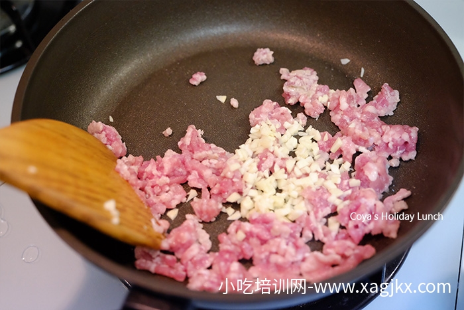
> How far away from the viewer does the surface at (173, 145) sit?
35.0 cm
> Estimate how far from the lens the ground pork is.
32.6 cm
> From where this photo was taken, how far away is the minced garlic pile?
32.7 cm
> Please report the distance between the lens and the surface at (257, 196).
32.0 cm
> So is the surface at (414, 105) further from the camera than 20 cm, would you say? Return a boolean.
true
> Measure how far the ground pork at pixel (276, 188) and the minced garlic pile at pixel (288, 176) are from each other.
0.9 cm
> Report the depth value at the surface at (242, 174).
32.3 cm
